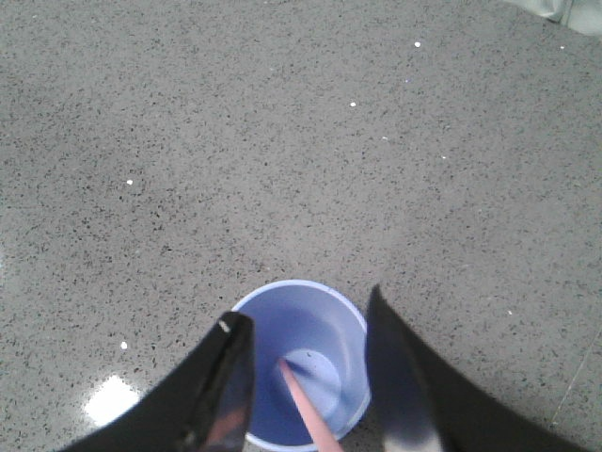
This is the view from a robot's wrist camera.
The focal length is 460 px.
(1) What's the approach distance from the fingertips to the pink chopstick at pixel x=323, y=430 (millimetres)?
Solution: 21mm.
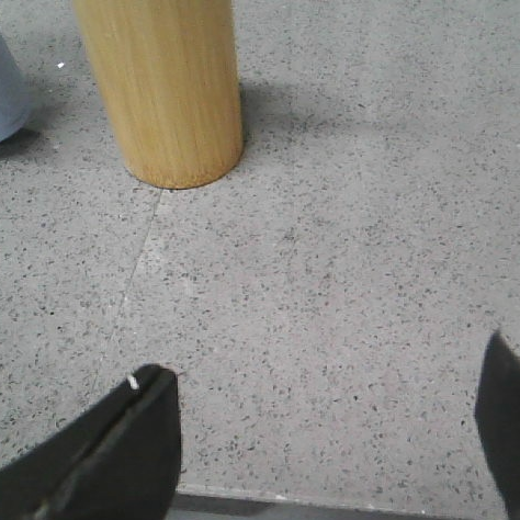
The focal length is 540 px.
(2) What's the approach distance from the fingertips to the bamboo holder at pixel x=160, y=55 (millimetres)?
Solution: 187mm.
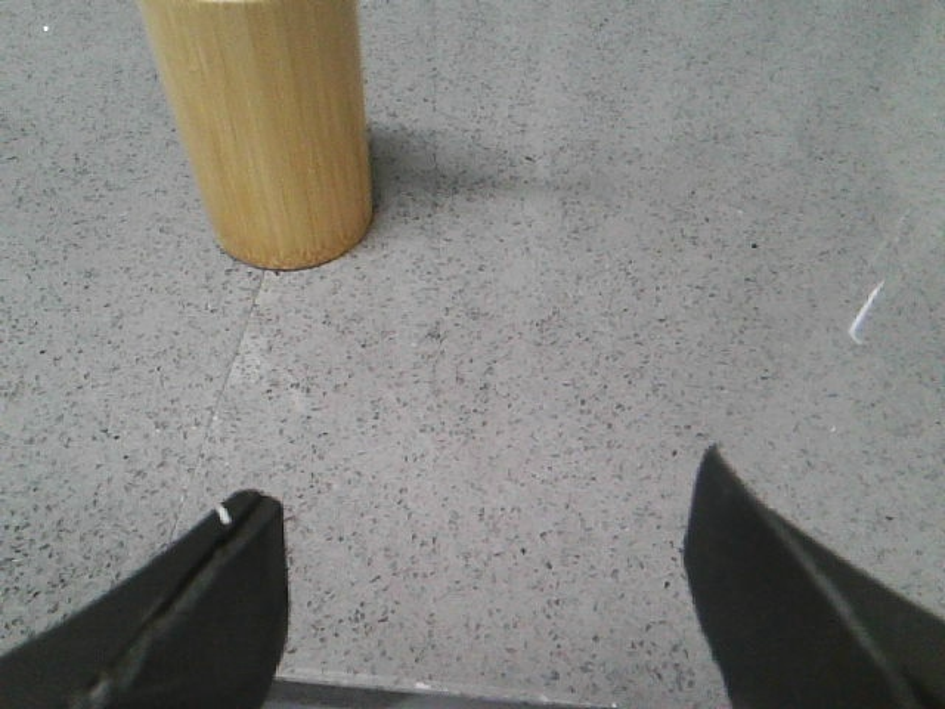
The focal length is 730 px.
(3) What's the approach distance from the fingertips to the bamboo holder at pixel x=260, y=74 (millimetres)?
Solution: 184mm.
